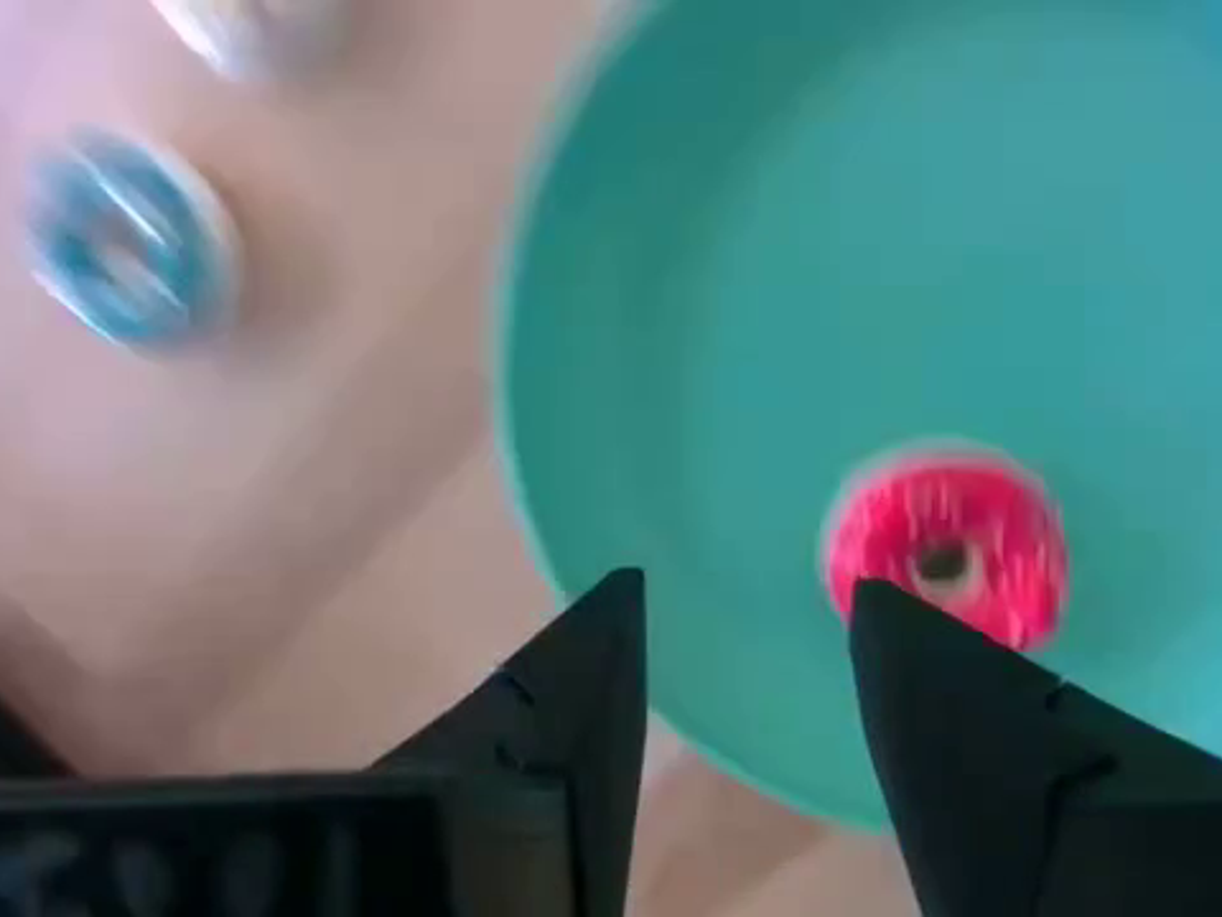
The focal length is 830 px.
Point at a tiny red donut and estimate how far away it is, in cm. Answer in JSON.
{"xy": [945, 554], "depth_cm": 18.3}
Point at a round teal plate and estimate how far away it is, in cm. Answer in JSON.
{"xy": [1187, 304], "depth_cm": 17.7}
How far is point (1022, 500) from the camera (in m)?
0.18
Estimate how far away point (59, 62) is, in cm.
21.9
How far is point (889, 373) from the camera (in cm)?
19.2
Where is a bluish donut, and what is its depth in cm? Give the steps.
Position in the image: (128, 240)
Edge pixels: (133, 141), (133, 345)
Size in pixels = 345 − 141 = 204 px
Actual size ≈ 5.5 cm
Distance from the camera = focal length × actual size ÷ size in pixels = 830 × 5.5 ÷ 204 = 22.4 cm
